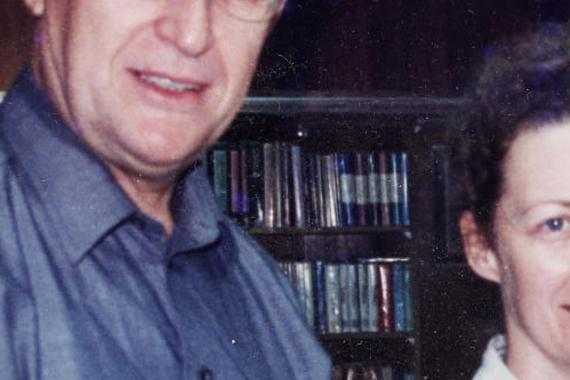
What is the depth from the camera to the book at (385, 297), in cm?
326.8
